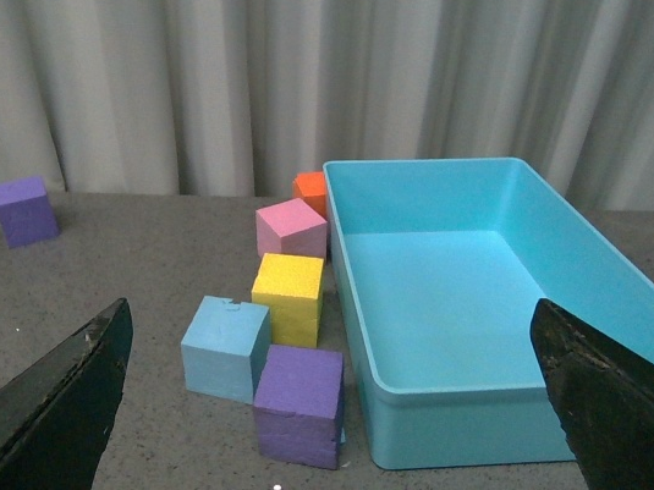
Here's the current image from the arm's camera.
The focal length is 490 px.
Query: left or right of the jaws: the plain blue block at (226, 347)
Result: Left for the plain blue block at (226, 347).
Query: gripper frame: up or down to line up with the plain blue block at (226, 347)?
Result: Go down.
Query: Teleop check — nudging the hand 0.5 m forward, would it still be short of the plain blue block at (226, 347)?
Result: no
